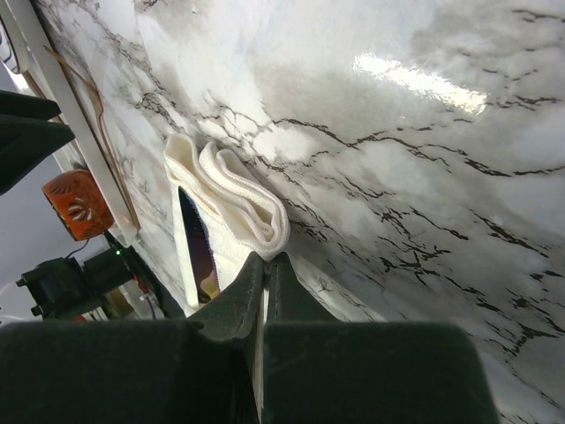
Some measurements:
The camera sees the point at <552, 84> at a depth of 2.4 in.
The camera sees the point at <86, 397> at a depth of 1.2 in.
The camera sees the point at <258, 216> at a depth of 5.8 in.
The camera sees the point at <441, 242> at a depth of 3.7 in.
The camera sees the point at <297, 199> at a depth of 5.3 in.
